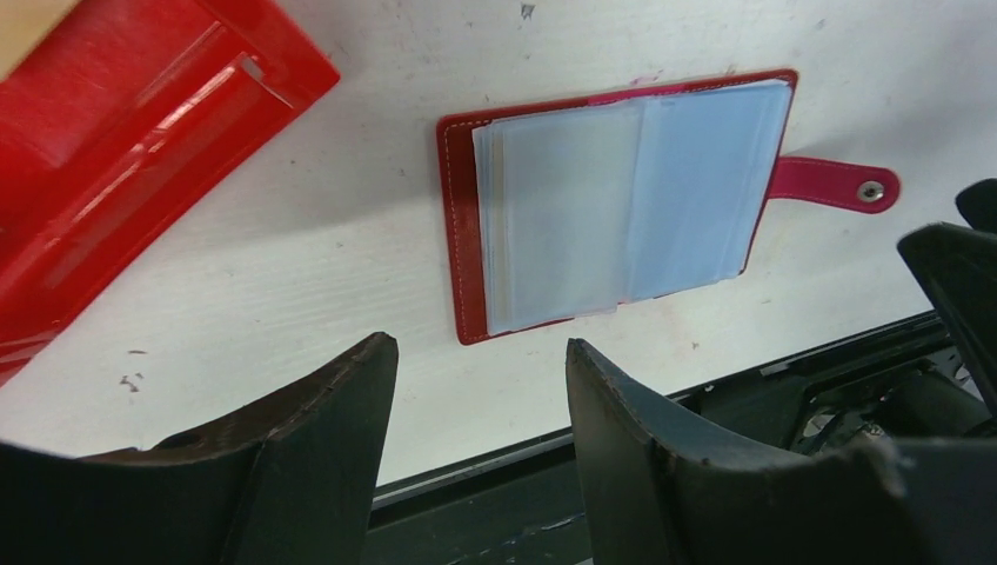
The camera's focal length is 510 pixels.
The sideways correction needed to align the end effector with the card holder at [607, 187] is five centimetres to the right.
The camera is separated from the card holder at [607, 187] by twenty-one centimetres.
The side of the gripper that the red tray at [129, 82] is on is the left.
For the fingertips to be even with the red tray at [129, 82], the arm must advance five centimetres.
